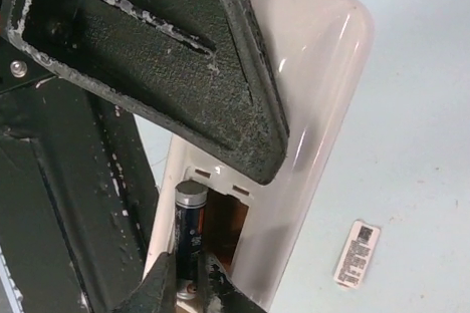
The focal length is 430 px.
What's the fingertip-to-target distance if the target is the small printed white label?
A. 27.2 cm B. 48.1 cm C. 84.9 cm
A. 27.2 cm
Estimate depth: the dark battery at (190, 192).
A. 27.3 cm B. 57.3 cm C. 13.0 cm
C. 13.0 cm
